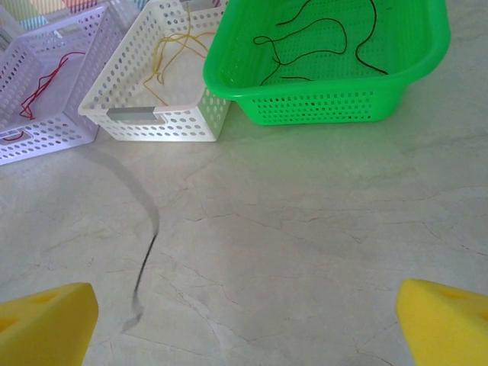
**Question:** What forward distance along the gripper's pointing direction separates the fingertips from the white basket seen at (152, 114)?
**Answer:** Estimated 0.319 meters.

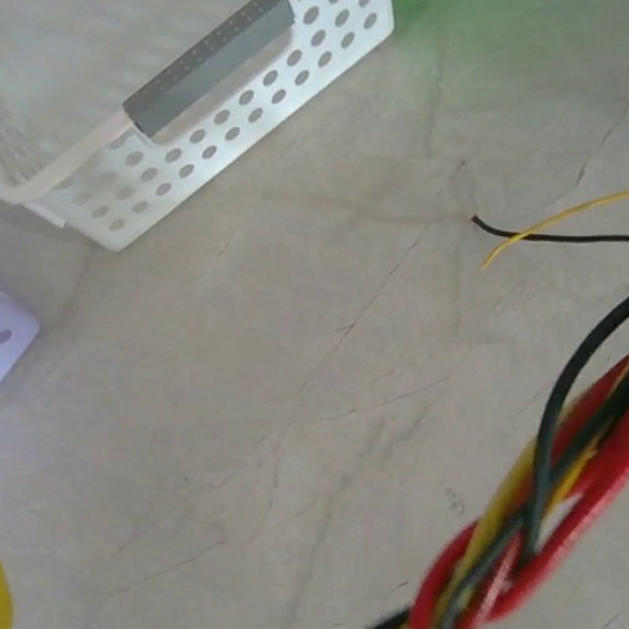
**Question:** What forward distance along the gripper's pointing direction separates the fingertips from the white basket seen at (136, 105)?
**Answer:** Estimated 0.206 meters.

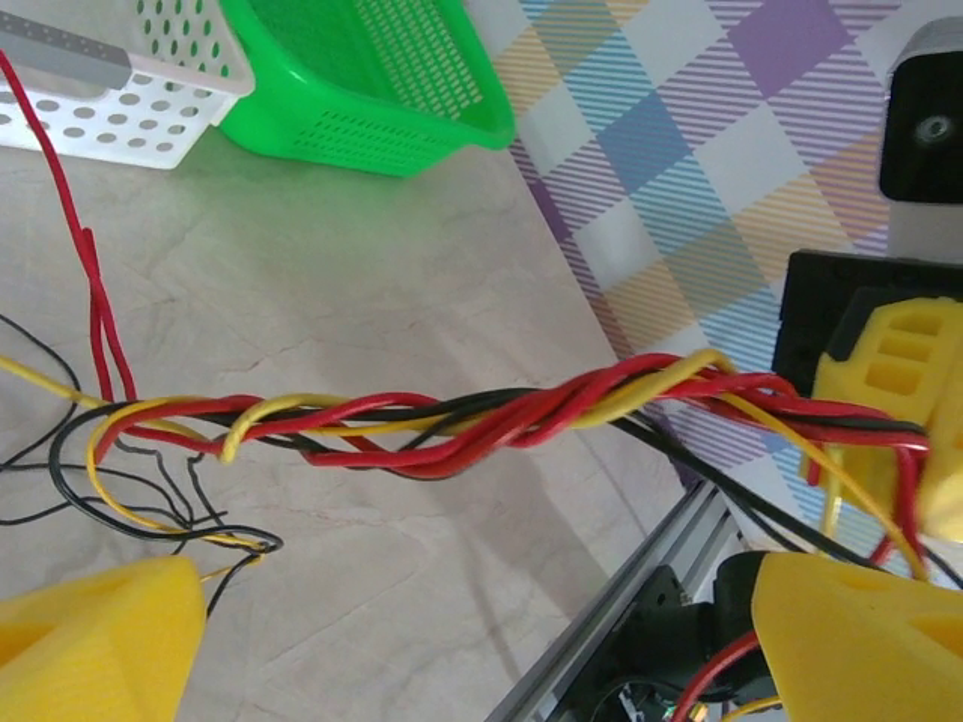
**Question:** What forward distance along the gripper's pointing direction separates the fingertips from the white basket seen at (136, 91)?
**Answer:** Estimated 0.229 meters.

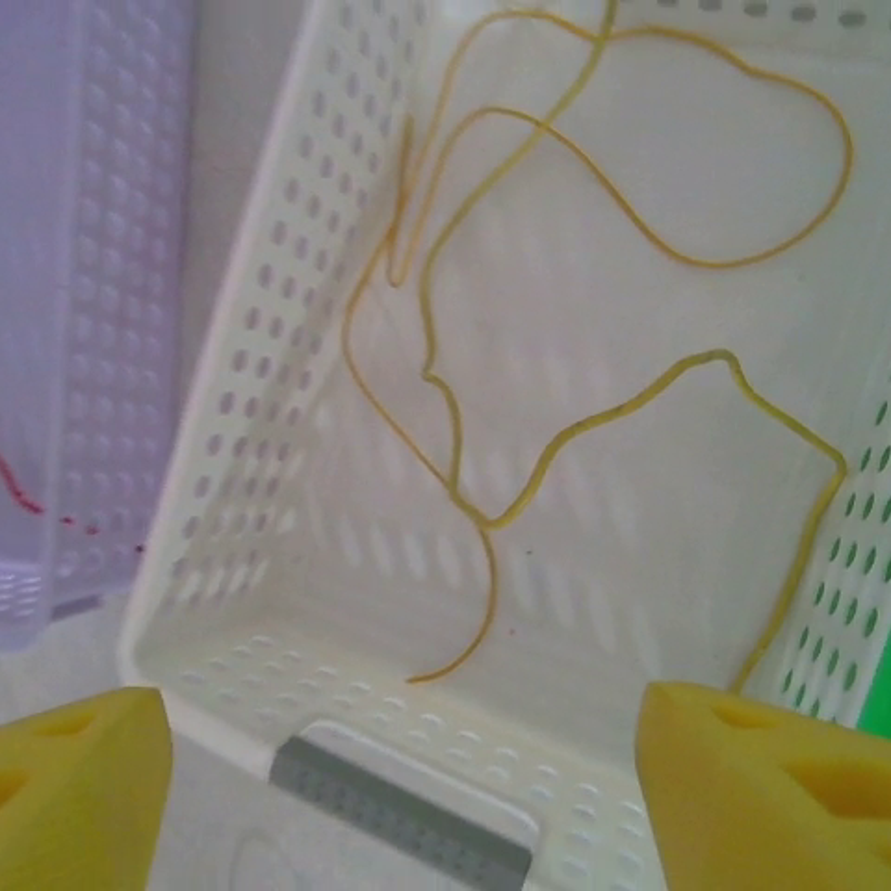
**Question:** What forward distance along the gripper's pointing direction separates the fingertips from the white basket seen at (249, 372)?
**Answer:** Estimated 0.174 meters.

